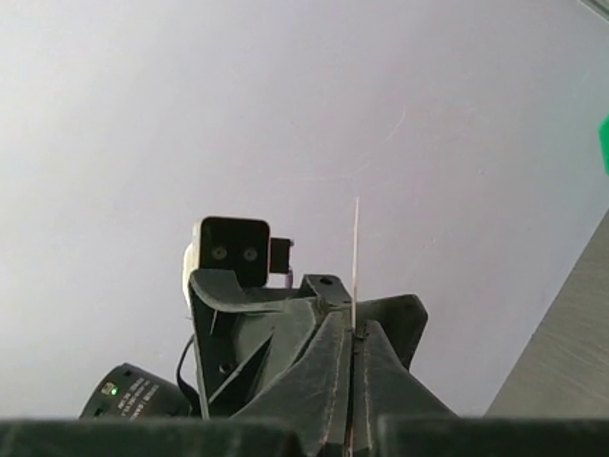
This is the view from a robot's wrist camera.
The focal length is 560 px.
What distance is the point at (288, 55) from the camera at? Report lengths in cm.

Approx. 75.0 cm

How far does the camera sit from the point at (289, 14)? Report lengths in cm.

Approx. 75.0 cm

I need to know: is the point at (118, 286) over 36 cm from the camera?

Yes

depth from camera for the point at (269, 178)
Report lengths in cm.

Approx. 74.5 cm

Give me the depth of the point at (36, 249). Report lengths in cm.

Approx. 70.8 cm

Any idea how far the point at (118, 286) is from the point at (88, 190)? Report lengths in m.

Approx. 0.124 m

